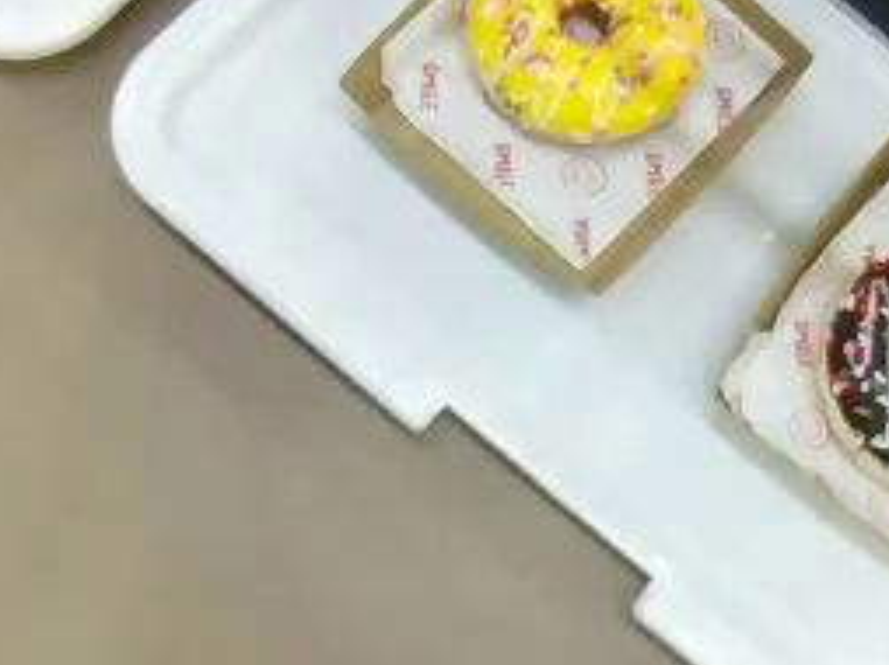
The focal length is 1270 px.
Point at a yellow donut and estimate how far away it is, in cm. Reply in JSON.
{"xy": [586, 29], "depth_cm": 48.8}
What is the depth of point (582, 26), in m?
0.488
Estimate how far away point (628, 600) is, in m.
0.477
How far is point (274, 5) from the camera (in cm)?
47.2
